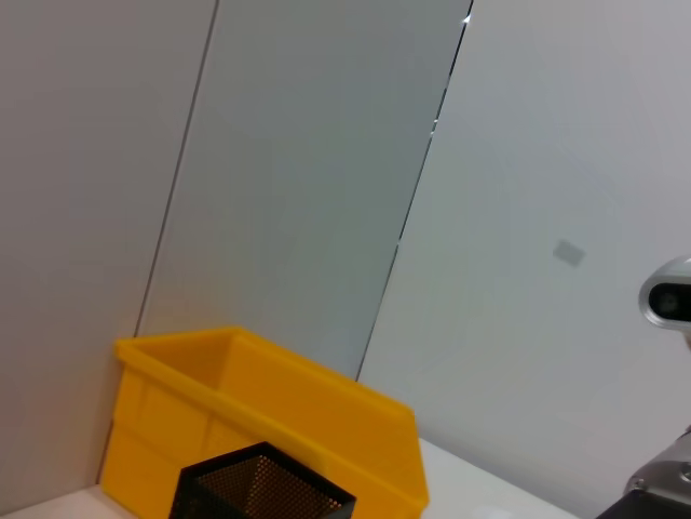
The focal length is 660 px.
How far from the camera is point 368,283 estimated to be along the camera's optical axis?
2.637ft

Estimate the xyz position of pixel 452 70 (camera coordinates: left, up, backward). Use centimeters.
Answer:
(-13.9, 23.2, -80.0)

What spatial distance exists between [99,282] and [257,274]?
0.17 metres

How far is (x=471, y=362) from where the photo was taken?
2.608ft

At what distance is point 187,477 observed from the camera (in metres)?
0.34

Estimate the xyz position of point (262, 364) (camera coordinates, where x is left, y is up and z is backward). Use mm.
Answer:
(65, -89, -569)

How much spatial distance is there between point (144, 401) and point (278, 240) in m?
0.20

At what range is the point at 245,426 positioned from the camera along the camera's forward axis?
0.42 m

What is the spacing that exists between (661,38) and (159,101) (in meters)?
0.54

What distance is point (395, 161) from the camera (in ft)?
2.49

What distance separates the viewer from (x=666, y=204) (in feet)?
2.29

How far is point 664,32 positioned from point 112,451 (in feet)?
2.19

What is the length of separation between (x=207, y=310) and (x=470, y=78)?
0.44 meters

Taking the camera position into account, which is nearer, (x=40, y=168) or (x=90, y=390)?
(x=40, y=168)

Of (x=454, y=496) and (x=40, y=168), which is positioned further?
(x=454, y=496)

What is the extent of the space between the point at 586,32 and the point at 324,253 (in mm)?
378

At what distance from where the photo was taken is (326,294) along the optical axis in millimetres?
723

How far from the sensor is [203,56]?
0.47 metres

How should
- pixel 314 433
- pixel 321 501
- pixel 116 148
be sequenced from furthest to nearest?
pixel 314 433 > pixel 116 148 > pixel 321 501

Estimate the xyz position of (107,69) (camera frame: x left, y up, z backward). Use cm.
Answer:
(14.1, 11.8, -40.5)

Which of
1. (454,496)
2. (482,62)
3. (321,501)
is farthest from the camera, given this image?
(482,62)

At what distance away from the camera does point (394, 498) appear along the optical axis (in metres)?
0.50

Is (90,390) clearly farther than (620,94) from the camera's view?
No
